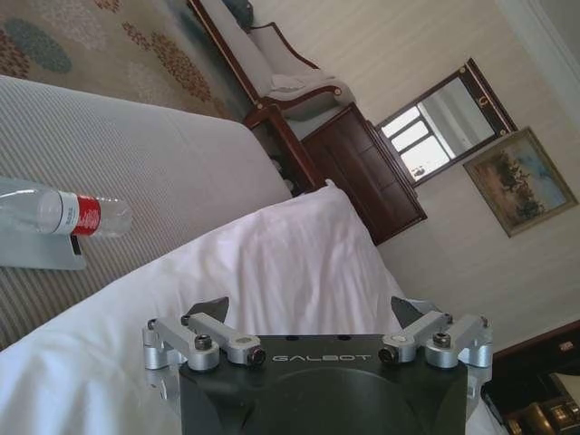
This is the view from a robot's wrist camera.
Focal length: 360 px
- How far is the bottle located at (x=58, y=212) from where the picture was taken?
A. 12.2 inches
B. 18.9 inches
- B. 18.9 inches
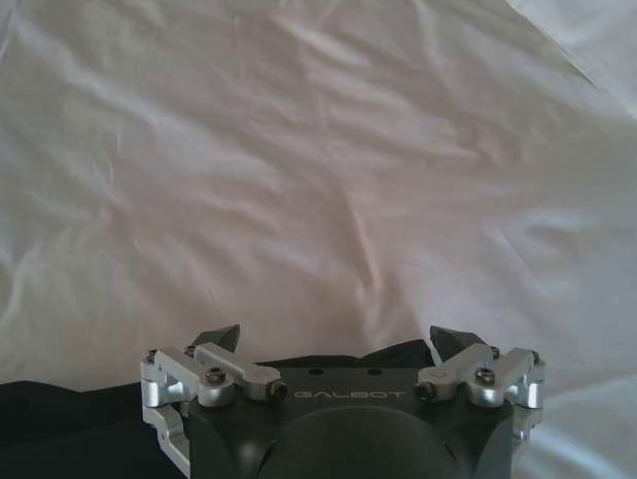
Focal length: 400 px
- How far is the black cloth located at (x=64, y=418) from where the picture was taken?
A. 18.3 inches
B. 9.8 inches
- B. 9.8 inches
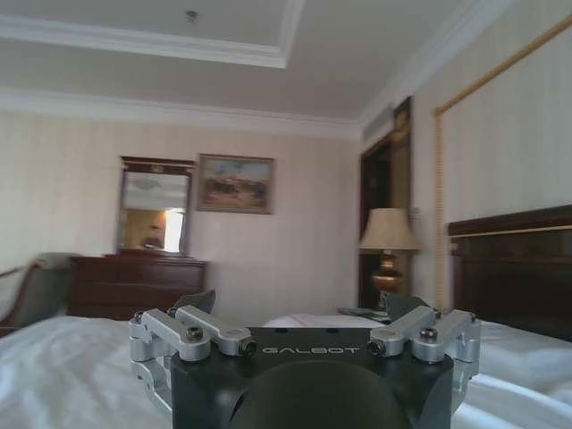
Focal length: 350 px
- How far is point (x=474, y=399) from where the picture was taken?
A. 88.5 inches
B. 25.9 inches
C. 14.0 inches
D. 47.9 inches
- B. 25.9 inches
